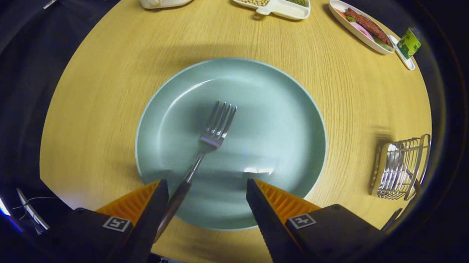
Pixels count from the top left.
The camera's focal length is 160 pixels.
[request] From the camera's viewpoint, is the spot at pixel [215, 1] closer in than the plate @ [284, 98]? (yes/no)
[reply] No
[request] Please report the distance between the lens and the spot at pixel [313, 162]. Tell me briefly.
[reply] 0.164 meters.
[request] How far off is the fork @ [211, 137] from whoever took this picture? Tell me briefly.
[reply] It's about 0.175 meters away.
